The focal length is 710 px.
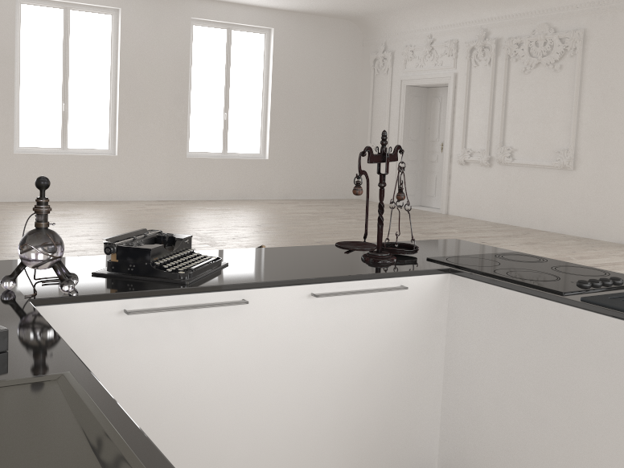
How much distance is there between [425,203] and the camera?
48.0 feet

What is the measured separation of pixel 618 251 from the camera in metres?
9.58

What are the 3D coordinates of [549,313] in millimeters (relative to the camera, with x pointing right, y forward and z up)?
(729, 2235, -242)

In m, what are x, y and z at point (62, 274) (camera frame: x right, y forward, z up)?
(-0.67, 1.89, -0.11)

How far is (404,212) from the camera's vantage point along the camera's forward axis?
1320 cm

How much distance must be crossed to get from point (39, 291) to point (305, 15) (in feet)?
43.6

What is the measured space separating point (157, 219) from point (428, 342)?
8381mm

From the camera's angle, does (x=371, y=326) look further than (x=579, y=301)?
Yes

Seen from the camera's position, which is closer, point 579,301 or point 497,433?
point 579,301

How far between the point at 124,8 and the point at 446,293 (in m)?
11.3

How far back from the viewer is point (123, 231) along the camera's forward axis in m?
9.04

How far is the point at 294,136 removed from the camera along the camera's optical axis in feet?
48.0

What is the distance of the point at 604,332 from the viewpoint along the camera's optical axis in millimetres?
2077

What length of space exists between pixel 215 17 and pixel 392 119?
161 inches

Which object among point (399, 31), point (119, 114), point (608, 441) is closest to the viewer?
point (608, 441)

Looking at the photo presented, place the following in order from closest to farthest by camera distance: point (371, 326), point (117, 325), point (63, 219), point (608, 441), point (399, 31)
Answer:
point (117, 325) → point (608, 441) → point (371, 326) → point (63, 219) → point (399, 31)

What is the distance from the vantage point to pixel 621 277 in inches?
99.7

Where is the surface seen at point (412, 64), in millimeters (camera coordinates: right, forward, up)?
(1984, 13915, 3331)

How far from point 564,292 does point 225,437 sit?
1127mm

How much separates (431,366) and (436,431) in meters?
0.25

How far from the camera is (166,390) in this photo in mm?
2058

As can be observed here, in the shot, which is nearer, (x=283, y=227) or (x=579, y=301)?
(x=579, y=301)

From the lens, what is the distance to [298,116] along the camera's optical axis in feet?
47.9
